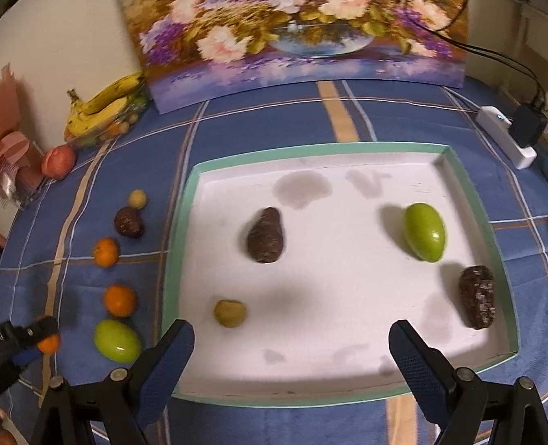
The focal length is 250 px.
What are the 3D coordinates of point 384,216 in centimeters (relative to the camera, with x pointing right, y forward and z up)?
(10.5, 22.2, 0.8)

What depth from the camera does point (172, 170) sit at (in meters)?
0.31

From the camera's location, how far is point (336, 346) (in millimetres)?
171

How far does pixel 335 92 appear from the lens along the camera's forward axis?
1.129 ft

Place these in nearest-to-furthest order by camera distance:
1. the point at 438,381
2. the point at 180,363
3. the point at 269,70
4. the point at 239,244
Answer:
1. the point at 438,381
2. the point at 180,363
3. the point at 239,244
4. the point at 269,70

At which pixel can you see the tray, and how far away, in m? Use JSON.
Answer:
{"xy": [177, 259], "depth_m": 0.211}

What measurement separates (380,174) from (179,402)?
0.980 feet

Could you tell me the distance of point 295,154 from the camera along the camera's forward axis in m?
0.25

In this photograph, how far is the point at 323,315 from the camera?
0.18 metres

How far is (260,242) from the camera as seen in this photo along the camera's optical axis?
0.641 ft

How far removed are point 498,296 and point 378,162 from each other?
187 mm

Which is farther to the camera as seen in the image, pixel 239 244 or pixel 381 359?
pixel 239 244

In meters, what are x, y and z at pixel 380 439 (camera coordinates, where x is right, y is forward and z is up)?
(0.081, 0.123, -0.164)

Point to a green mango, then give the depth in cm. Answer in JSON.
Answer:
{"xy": [424, 232], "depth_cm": 17.4}

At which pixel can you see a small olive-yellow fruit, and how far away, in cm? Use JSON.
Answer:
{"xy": [230, 313], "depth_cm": 17.9}

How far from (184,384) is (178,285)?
3.52 inches

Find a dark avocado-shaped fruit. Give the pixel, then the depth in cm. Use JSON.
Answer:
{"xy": [266, 235], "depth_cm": 19.6}

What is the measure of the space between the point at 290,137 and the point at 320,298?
19.5 centimetres

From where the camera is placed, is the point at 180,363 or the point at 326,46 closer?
the point at 180,363

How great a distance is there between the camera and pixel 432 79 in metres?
0.34

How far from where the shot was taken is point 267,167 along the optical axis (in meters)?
0.27

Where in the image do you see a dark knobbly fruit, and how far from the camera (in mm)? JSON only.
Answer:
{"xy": [477, 296], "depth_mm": 141}

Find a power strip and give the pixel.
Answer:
[501,137]
